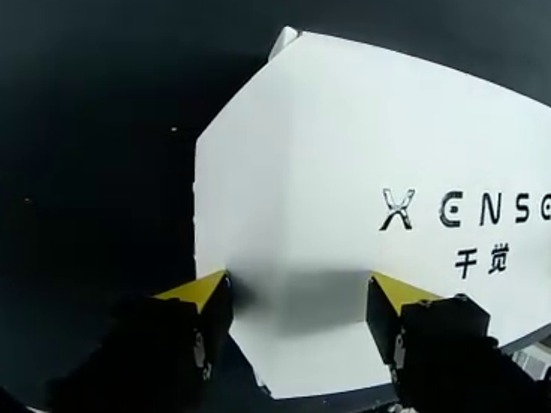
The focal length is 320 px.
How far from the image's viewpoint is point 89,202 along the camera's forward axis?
0.130 meters

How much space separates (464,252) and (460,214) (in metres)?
0.017

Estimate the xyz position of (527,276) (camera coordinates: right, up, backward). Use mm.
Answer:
(135, -44, -130)

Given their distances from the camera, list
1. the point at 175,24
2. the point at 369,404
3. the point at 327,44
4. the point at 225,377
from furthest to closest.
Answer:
the point at 369,404 → the point at 225,377 → the point at 175,24 → the point at 327,44

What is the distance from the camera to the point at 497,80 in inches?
6.21

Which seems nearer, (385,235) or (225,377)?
(385,235)

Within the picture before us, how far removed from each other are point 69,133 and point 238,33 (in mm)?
94

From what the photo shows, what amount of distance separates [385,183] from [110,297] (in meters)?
0.136

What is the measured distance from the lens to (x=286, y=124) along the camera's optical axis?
9.7cm

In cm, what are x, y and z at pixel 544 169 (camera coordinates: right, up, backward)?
(13.8, 1.4, -11.9)

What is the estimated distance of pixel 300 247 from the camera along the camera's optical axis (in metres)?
0.102

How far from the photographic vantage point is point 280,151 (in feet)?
0.321

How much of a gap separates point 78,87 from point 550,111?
24.4cm

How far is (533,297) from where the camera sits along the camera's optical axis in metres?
0.137

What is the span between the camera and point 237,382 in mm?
154

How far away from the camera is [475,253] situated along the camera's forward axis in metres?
0.116

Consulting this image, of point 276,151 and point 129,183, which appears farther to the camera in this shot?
point 129,183

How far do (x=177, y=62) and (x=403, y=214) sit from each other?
11.6cm

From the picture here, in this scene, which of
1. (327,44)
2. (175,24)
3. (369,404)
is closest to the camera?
(327,44)

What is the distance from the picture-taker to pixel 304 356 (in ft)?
0.360

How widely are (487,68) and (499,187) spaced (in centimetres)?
9.7

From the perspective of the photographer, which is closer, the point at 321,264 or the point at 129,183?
the point at 321,264

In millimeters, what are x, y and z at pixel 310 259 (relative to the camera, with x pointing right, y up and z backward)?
(11, -18, -103)
